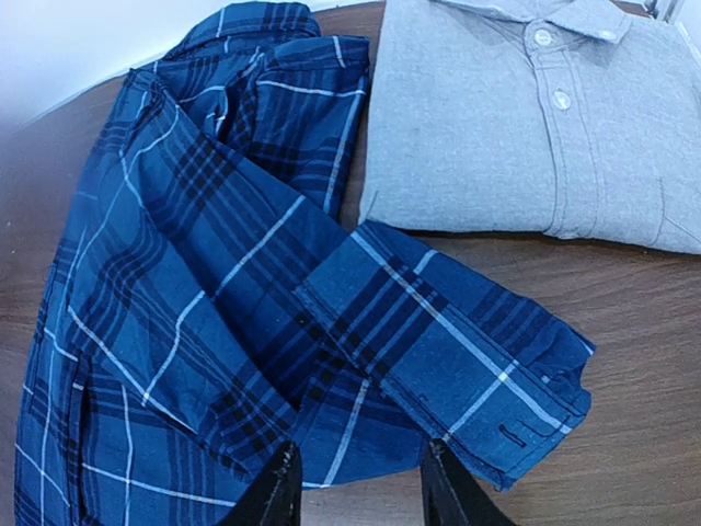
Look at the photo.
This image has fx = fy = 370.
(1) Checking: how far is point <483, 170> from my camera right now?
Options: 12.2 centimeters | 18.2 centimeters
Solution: 18.2 centimeters
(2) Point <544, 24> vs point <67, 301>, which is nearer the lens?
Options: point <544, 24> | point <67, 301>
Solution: point <544, 24>
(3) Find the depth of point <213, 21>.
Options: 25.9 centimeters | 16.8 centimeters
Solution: 25.9 centimeters
